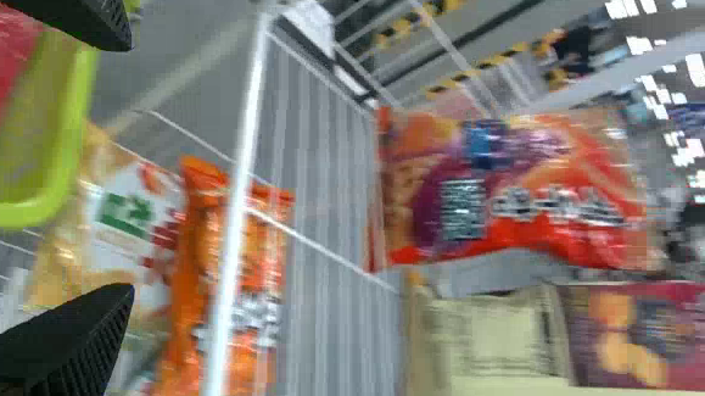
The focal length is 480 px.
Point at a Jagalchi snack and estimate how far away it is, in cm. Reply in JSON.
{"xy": [543, 183], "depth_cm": 36.2}
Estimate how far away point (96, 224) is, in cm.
43.9
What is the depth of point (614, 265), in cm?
33.5
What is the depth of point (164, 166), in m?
0.513
